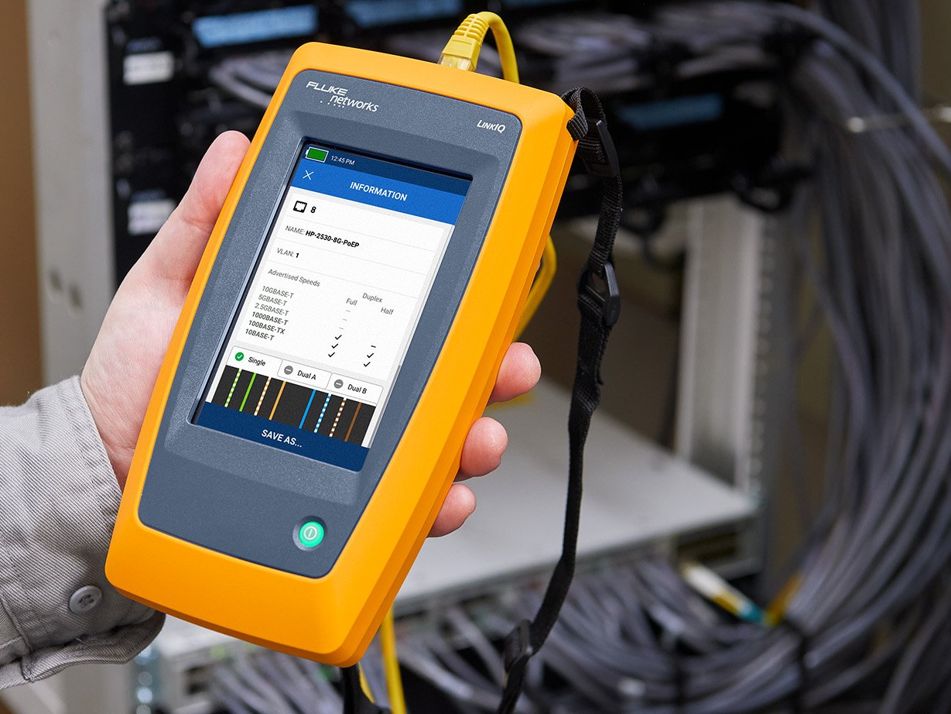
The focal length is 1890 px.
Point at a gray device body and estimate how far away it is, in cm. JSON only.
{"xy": [271, 477], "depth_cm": 58.7}
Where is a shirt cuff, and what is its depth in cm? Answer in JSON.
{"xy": [49, 528], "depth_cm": 59.5}
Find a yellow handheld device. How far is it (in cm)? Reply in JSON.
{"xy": [339, 346], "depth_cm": 60.2}
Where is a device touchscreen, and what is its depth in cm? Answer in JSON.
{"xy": [333, 304], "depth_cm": 60.6}
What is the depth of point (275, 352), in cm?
60.5
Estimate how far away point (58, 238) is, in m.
0.794
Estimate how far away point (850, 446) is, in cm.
89.7
